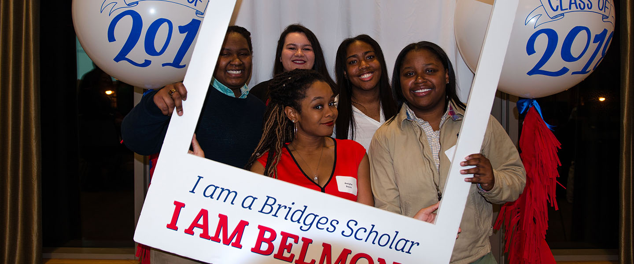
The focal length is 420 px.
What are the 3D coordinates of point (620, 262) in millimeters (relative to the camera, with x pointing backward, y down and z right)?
(-2479, 777, 1804)

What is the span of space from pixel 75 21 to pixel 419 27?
1566mm

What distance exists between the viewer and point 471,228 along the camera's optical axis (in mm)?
1369

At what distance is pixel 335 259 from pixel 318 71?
3.37 ft

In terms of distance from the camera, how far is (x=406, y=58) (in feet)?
4.83

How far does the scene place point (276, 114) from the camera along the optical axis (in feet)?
4.99

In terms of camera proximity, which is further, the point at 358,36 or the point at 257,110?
the point at 358,36

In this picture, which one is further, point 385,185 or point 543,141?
point 543,141

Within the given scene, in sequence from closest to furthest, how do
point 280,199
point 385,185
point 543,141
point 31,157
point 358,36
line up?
point 280,199 < point 385,185 < point 543,141 < point 358,36 < point 31,157

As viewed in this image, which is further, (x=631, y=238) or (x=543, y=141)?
(x=631, y=238)

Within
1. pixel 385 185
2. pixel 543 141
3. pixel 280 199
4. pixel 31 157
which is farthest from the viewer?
pixel 31 157

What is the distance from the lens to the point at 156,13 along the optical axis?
1339 millimetres

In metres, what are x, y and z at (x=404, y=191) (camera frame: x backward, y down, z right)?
(-1.36, 0.19, 0.29)

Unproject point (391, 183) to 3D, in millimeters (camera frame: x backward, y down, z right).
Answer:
(-1365, 170, 245)

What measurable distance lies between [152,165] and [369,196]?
90 centimetres

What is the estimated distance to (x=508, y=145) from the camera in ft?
4.61

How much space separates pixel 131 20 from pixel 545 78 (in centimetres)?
144

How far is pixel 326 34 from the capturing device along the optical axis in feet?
7.17

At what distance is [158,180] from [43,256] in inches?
93.4

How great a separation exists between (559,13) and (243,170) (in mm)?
1192

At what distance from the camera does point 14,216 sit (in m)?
2.39

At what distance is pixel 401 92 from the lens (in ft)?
5.02

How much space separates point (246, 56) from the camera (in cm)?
154
